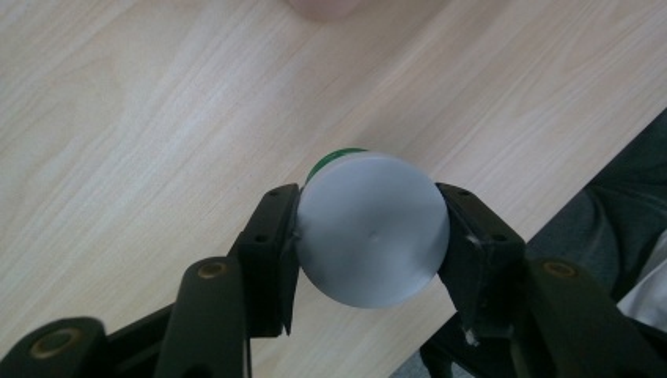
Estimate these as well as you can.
Q1. At which pixel can you see the small round container, and how far away, in cm?
A1. (370, 229), 8.8 cm

